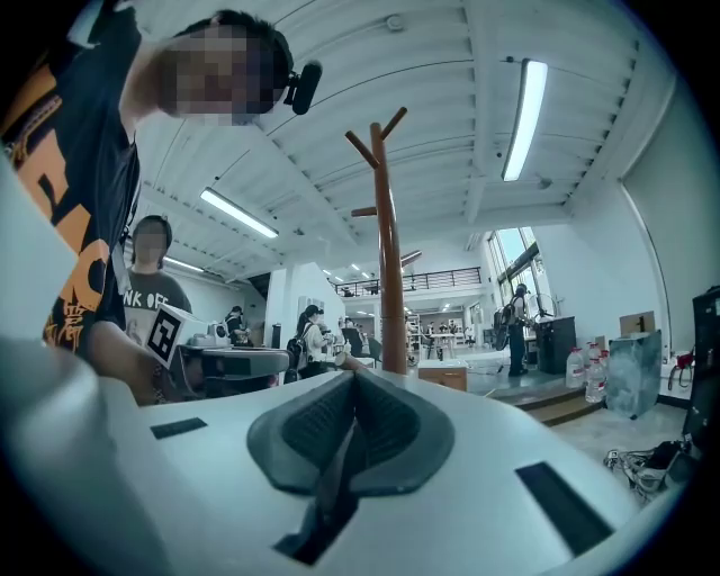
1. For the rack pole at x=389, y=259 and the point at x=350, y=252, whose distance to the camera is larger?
The more distant is the point at x=350, y=252.
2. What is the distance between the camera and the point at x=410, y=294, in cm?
It's 521.4 cm away.
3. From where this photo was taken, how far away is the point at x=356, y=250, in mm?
Approximately 3090 mm.
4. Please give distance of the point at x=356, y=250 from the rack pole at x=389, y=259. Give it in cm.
291.5 cm or so.
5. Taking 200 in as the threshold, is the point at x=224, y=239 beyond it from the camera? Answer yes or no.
No
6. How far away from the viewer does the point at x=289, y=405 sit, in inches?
It's roughly 2.3 in from the lens.
